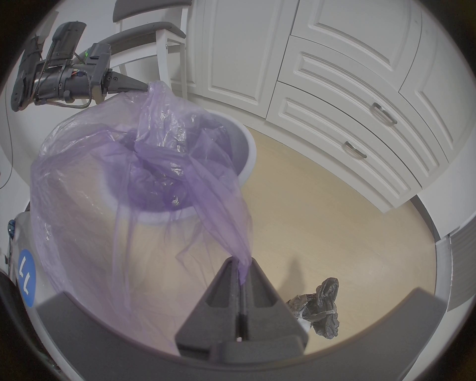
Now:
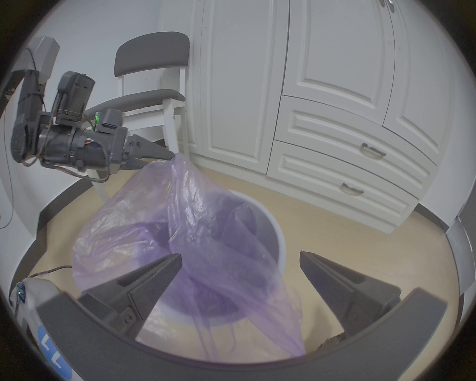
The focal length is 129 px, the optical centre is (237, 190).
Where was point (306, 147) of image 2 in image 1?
[311, 94]
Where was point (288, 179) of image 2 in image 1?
[288, 127]
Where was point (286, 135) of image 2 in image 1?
[291, 77]
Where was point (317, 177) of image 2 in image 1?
[319, 130]
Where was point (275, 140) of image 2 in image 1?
[278, 81]
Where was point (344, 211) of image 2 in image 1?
[343, 174]
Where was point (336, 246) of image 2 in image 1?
[326, 205]
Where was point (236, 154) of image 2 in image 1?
[236, 95]
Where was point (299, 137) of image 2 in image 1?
[305, 81]
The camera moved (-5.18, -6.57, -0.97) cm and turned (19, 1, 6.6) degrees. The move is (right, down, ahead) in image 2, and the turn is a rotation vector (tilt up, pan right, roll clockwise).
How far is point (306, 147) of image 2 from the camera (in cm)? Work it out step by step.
Match in image 1: (311, 94)
Lens distortion: too large to triangulate
Depth ≈ 46.6 cm
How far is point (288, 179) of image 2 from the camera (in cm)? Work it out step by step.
Match in image 1: (288, 127)
Lens distortion: too large to triangulate
Depth ≈ 58.2 cm
